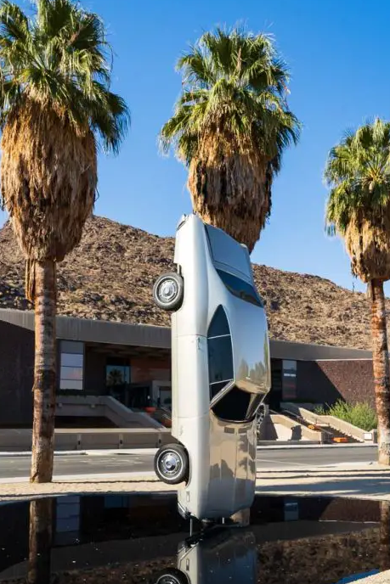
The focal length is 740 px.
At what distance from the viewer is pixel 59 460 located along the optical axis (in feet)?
84.8

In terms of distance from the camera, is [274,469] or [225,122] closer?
[225,122]

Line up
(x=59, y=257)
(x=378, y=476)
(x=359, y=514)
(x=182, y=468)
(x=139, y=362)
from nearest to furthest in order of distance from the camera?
(x=182, y=468) < (x=359, y=514) < (x=59, y=257) < (x=378, y=476) < (x=139, y=362)

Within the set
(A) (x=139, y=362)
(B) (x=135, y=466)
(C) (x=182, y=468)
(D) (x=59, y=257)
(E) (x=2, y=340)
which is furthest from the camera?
(A) (x=139, y=362)

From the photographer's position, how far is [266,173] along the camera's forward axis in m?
19.4

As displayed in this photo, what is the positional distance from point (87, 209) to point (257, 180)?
451 cm

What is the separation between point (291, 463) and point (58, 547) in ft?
60.6

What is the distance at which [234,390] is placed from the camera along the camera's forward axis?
33.0ft

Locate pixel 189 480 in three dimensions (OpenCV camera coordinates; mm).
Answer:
(-81, 2527, 9946)

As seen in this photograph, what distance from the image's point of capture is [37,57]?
55.2ft

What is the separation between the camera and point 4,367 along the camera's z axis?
40.3 m

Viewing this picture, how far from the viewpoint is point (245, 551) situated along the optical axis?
8960 millimetres

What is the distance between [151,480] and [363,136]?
41.7 feet

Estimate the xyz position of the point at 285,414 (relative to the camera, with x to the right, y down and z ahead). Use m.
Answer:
(6.69, 9.12, 55.11)

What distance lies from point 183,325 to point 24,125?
27.3 feet

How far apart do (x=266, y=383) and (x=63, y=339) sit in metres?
37.9

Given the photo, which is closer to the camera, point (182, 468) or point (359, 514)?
point (182, 468)

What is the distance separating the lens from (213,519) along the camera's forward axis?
423 inches

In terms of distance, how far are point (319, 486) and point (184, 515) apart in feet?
25.9

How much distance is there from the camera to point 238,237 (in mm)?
18532

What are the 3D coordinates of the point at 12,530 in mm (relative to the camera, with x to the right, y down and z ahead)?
(-2480, 3245, 10012)

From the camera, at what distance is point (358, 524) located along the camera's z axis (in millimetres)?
11340

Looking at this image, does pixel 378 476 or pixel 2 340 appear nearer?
pixel 378 476
